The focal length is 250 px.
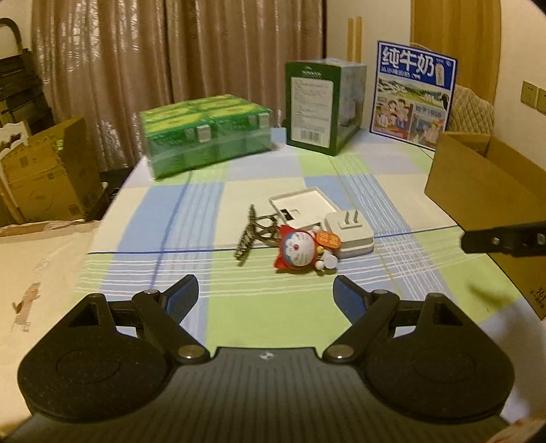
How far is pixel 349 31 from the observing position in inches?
33.50

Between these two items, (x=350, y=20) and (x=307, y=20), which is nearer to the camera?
(x=350, y=20)

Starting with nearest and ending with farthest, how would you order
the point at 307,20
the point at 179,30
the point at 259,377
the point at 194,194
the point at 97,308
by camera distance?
the point at 259,377, the point at 97,308, the point at 194,194, the point at 179,30, the point at 307,20

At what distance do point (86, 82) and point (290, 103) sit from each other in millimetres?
1431

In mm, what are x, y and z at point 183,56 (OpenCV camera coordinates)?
(-449, -863, 1123)

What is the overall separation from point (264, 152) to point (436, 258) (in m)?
0.409

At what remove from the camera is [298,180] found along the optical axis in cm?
46.1

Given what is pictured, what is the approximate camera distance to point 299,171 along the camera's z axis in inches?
19.25

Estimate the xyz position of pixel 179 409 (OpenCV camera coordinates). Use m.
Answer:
(-0.018, 0.040, 0.039)

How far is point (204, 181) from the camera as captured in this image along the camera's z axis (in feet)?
1.521

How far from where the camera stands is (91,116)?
4.121ft

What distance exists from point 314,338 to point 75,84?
1805 millimetres

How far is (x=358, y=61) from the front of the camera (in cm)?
87.3

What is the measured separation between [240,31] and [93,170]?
105.7 cm

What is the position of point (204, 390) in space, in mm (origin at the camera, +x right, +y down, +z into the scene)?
(-14, 39, 46)

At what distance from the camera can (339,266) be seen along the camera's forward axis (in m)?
0.300

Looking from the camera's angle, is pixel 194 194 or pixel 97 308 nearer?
pixel 97 308

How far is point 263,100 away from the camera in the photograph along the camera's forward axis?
137.4cm

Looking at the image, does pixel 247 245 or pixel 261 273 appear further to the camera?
pixel 247 245

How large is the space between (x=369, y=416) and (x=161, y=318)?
6.9 centimetres

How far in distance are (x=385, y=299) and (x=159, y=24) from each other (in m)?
1.552

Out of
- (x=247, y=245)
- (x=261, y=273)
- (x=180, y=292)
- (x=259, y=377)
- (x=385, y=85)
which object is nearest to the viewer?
(x=259, y=377)

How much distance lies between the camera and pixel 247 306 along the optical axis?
0.260 metres
